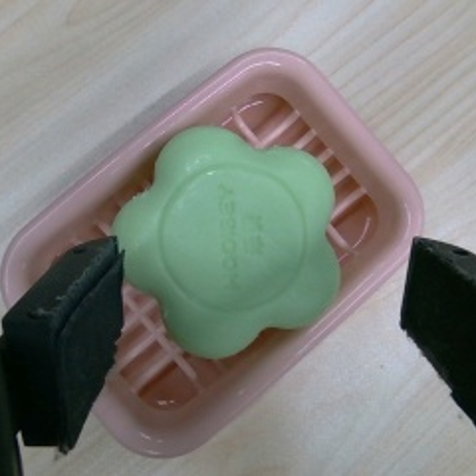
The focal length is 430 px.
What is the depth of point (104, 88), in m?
0.167
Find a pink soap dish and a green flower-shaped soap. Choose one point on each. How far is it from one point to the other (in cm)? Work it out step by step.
Pink soap dish: pixel (175, 393), depth: about 14.6 cm
Green flower-shaped soap: pixel (231, 256), depth: about 11.3 cm
Gap in the image plane: about 5.1 cm
Depth gap = 14.6 - 11.3 = 3.3 cm
Total distance = sqrt(gap in the image plane^2 + depth gap^2) = sqrt(5.1^2 + 3.3^2) = 6.1 cm
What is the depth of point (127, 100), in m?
0.167
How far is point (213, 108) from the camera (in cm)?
13.9
